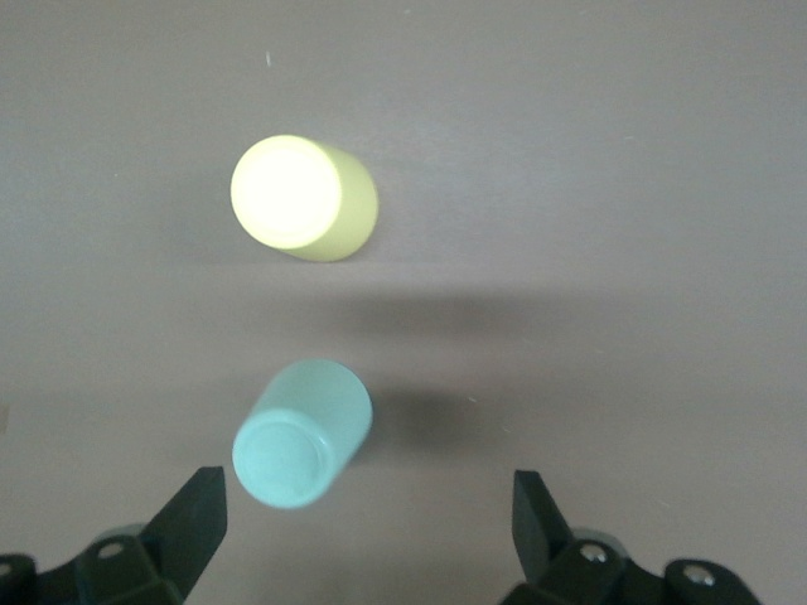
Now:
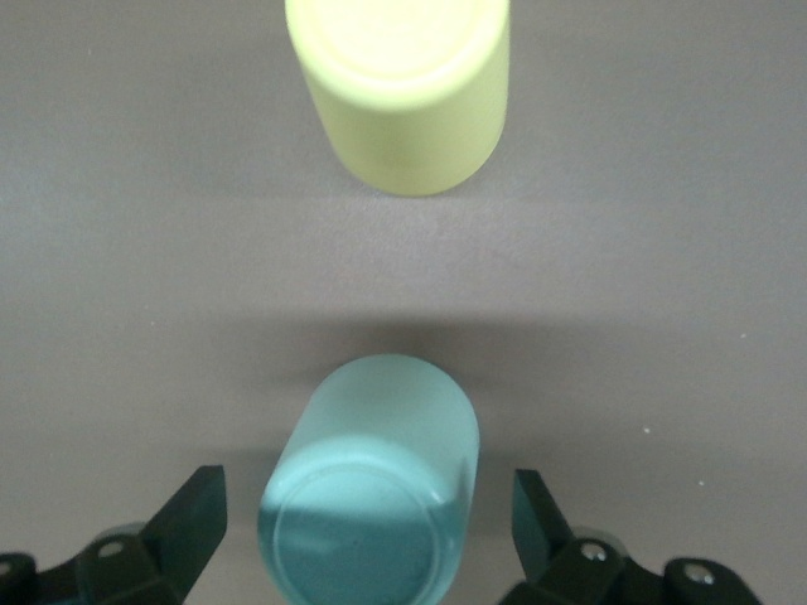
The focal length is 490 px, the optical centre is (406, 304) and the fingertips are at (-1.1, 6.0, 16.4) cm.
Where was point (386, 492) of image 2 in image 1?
[295, 436]
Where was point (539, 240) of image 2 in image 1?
[405, 285]
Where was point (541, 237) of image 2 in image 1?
[406, 284]
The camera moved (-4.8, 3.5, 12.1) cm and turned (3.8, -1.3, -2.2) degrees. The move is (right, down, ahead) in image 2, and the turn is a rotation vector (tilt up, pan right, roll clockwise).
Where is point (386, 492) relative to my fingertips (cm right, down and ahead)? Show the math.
Match in image 1: (295, 436)
Lens distortion: small
Corrected for the turn = (295, 436) rotated by (-3.8, 1.3, 2.2) degrees = (299, 467)
Disparity in x = 299 - 386 = -87 px
Pixels from centre = 299 - 406 = -107 px
Depth = (focal length · move right - pixels from centre · move ahead) / disparity = (490 · (-4.8) - (-107) · 12.1) / (-87) = (-2352 - (-1294.7)) / (-87) = -1057.3 / (-87) = 12.2 cm
Right of the camera = (x - centre x) · depth / focal length = (386 - 406) · 12.2 / 490 = -0.5 cm
Down from the camera = (y - centre y) · depth / focal length = (492 - 304) · 12.2 / 490 = 4.7 cm
From the fingertips = (right, down, depth) - fingertips = (-0.5, 4.7, 12.2) - (-1.1, 6.0, 16.4) = (0.6, -1.3, -4.2) cm
Between the fingers? maybe
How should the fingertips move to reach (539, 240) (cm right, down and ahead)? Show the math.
Match in image 1: (405, 285)
Lens distortion: small
Corrected for the turn = (405, 285) rotated by (-3.8, 1.3, 2.2) degrees = (416, 318)
Disparity in x = 416 - 539 = -123 px
Pixels from centre = 416 - 406 = 10 px
Depth = (focal length · move right - pixels from centre · move ahead) / disparity = (490 · (-4.8) - 10 · 12.1) / (-123) = (-2352 - 121) / (-123) = -2473 / (-123) = 20.1 cm
Right of the camera = (x - centre x) · depth / focal length = (539 - 406) · 20.1 / 490 = 5.5 cm
Down from the camera = (y - centre y) · depth / focal length = (240 - 304) · 20.1 / 490 = -2.6 cm
From the fingertips = (right, down, depth) - fingertips = (5.5, -2.6, 20.1) - (-1.1, 6.0, 16.4) = (6.6, -8.6, 3.7) cm
Between the fingers? no
